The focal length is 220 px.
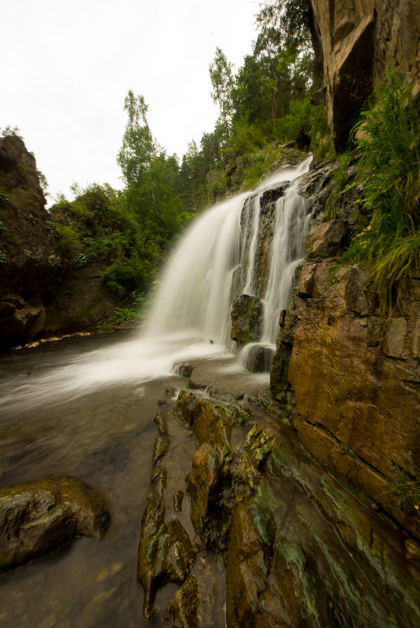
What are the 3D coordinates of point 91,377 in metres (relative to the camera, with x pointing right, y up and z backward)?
(-3.33, -1.79, -6.13)

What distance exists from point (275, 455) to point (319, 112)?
8.93 meters

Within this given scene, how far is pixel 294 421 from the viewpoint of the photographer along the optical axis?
8.71ft

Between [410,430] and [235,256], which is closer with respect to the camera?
[410,430]

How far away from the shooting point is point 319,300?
2.51 m

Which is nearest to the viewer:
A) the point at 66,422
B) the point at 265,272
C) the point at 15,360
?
the point at 66,422

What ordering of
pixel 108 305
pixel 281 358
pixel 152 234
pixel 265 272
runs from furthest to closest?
pixel 152 234 → pixel 108 305 → pixel 265 272 → pixel 281 358

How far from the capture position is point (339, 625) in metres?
1.21

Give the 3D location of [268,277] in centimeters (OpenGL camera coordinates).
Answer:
(157, 98, -580)

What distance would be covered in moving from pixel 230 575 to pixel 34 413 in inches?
181

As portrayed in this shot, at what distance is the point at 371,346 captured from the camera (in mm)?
1909

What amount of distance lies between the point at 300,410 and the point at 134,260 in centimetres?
1386

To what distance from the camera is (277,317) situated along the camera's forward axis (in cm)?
488

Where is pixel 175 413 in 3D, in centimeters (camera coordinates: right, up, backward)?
(-59, -171, -374)

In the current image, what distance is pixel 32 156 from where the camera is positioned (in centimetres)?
1091

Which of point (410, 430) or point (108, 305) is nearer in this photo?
point (410, 430)

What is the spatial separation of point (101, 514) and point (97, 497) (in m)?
0.26

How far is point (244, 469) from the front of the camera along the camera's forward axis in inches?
88.0

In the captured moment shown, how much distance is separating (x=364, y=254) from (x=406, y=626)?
2.56m

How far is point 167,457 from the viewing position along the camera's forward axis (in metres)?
2.84

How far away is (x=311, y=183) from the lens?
5.44 metres

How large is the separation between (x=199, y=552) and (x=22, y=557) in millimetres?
1463

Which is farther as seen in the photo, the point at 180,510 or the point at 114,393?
the point at 114,393
